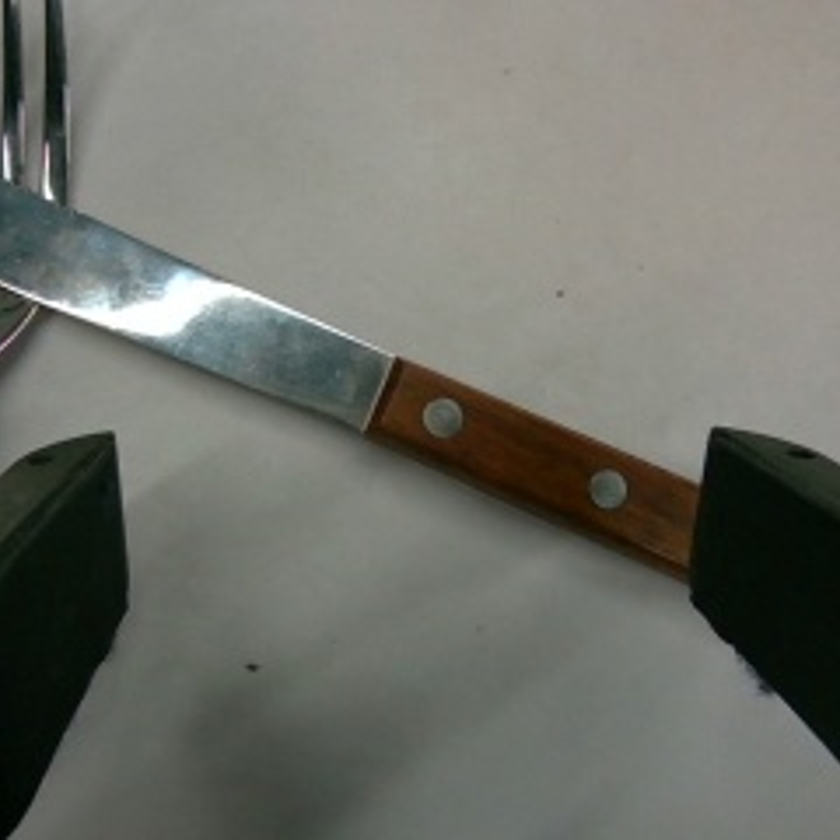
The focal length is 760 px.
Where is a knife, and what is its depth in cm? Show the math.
Location: (19, 239)
Edge pixels: (193, 362), (226, 284)
Span in the image = √((226 − 193)² + (362 − 284)²) = 85 px
True span ≈ 1.3 cm
Depth = focal length × true span ÷ span in the image = 760 × 1.3 ÷ 85 = 11.6 cm
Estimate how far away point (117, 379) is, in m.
0.12
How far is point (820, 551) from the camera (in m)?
0.07
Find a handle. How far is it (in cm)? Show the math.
Location: (554, 470)
Edge pixels: (525, 505), (559, 428)
Span in the image = √((559 − 525)² + (505 − 428)²) = 84 px
True span ≈ 1.2 cm
Depth = focal length × true span ÷ span in the image = 760 × 1.2 ÷ 84 = 10.9 cm
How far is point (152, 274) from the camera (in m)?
0.12
